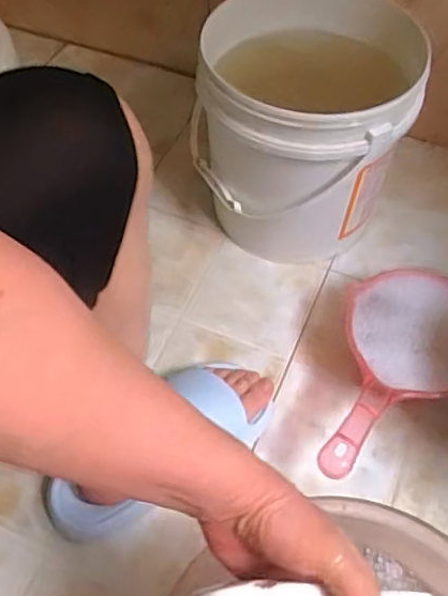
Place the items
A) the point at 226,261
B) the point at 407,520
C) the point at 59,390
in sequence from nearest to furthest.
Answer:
1. the point at 59,390
2. the point at 407,520
3. the point at 226,261

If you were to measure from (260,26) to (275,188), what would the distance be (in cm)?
24.7

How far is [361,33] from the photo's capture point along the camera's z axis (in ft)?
2.61

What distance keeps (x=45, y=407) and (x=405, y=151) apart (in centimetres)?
81.2

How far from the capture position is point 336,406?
725 millimetres

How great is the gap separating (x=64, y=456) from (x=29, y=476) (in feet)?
1.36

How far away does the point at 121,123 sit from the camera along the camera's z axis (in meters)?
0.33

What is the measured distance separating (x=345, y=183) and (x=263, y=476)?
1.290 ft

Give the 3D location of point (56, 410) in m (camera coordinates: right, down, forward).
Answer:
(-0.076, 0.050, 0.282)

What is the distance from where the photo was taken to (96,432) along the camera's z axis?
0.30 metres

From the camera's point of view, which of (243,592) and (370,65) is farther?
(370,65)

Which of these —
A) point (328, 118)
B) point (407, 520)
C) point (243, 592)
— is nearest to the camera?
point (243, 592)

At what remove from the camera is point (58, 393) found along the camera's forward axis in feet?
0.92

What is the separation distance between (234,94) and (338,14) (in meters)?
0.26

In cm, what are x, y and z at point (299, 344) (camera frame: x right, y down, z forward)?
(9.1, 5.4, 76.5)

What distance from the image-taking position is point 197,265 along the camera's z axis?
33.03 inches

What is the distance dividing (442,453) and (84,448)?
0.52 m

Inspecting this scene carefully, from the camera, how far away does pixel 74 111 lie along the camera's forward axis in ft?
1.08

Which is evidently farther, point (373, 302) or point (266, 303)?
point (266, 303)

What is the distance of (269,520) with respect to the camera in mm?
355

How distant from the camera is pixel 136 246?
1.241 ft

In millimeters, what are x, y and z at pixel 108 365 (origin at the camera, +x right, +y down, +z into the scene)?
(-54, 31, 293)
